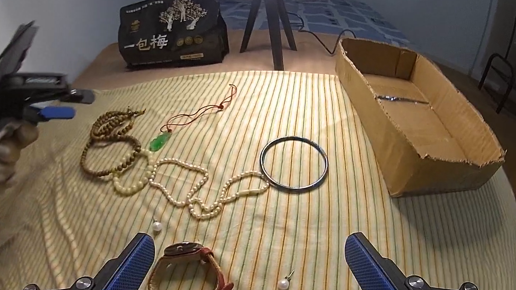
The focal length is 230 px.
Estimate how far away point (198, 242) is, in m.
0.183
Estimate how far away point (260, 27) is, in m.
0.580
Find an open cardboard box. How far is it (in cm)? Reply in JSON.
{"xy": [420, 130], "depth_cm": 24.2}
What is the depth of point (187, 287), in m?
0.158
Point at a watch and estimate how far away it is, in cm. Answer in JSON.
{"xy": [188, 281], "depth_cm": 16.2}
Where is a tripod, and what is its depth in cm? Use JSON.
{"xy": [274, 25], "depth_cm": 32.8}
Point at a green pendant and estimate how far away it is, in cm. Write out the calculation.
Pixel: (159, 143)
Edges: (149, 150), (170, 132)
Size in pixels = sqrt((170 - 149)**2 + (150 - 132)**2) = 28 px
Real size ~ 3.3 cm
Distance = focal length * real size / size in pixels = 230 * 3.3 / 28 = 27.1 cm
